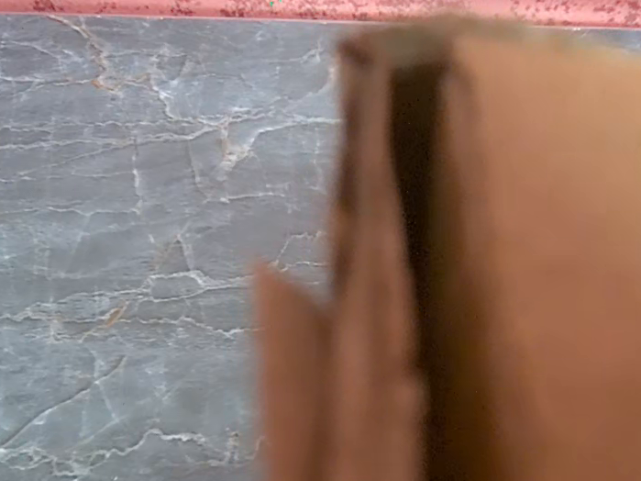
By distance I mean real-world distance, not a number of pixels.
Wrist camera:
How far apart, point to point, are the spot at pixel (x=121, y=126) and the spot at pixel (x=462, y=8)? Answer: 180 mm
What's the range from the camera to the spot at pixel (x=278, y=123)? Answer: 276 mm
Is the spot at pixel (x=229, y=171) nearer than 500 mm to the camera or not? Answer: yep
Depth-wise, which is further back, the spot at pixel (x=462, y=8) or the spot at pixel (x=121, y=126)? Answer: the spot at pixel (x=462, y=8)
How much distance separates the camera from the spot at pixel (x=222, y=211)? Answer: 247 mm
The spot at pixel (x=58, y=78) nearer to the lens than the spot at pixel (x=3, y=280)? Answer: nope
